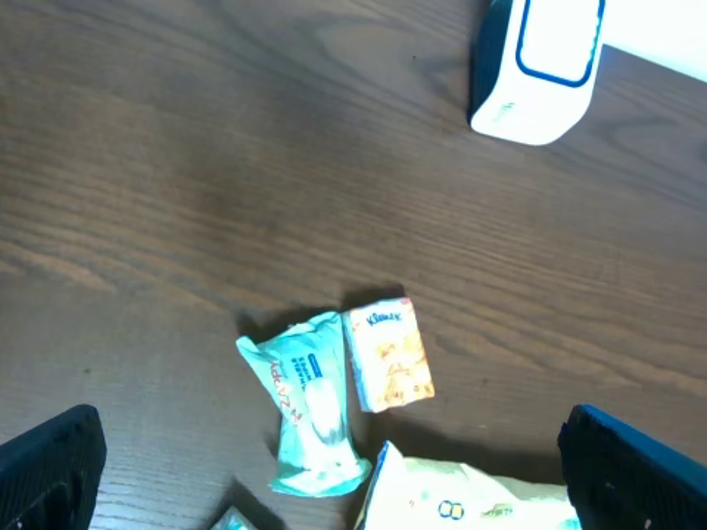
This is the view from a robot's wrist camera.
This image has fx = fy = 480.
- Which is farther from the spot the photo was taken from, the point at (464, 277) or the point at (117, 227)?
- The point at (464, 277) is further away.
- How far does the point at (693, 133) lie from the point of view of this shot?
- Close to 53.2 cm.
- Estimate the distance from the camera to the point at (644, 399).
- 44.3 cm or so.
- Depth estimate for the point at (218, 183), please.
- Approximately 35.6 cm.
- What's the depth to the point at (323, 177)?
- The point at (323, 177) sits about 38.4 cm away.
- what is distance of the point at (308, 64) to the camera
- It's 39.9 cm away.
